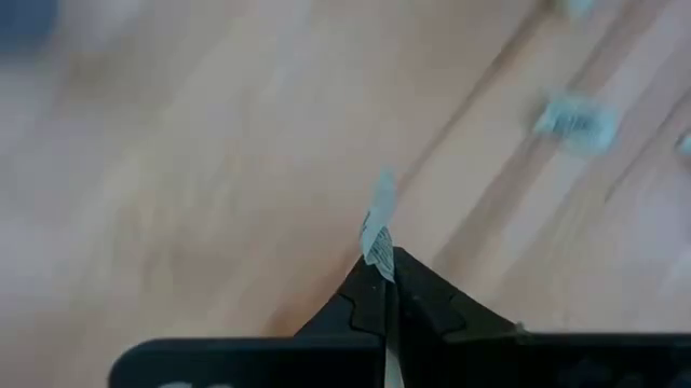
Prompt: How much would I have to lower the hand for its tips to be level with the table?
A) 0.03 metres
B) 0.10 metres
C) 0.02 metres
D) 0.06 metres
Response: B

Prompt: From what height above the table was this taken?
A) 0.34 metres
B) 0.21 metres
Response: B

